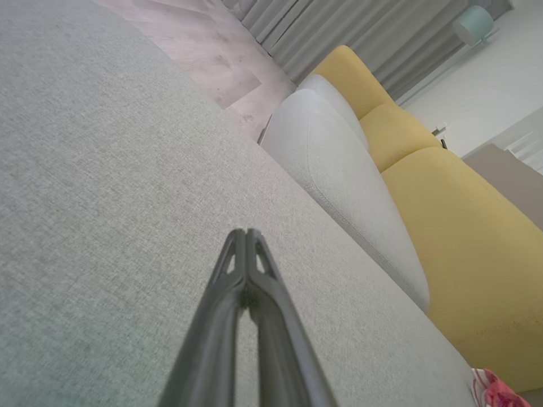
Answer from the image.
Which is nearer to us in this shot, the spot at pixel (455, 381) or the spot at pixel (301, 64)? the spot at pixel (455, 381)
Which is nearer to us in this shot, the spot at pixel (352, 90) or the spot at pixel (93, 114)? the spot at pixel (93, 114)
Which is nearer to us in this shot, the spot at pixel (431, 193) or the spot at pixel (8, 50)? the spot at pixel (8, 50)
distance from the spot at pixel (93, 114) to the spot at pixel (301, 64)? 359.9 centimetres
How far is the spot at pixel (8, 50) to the spot at pixel (352, 90)? 282.2 centimetres
Tell me if the spot at pixel (224, 174) is beyond 60 centimetres from the camera. Reply YES or NO. NO
For the log: distance between the spot at pixel (455, 381) and the spot at pixel (431, 193)? 98.2 centimetres
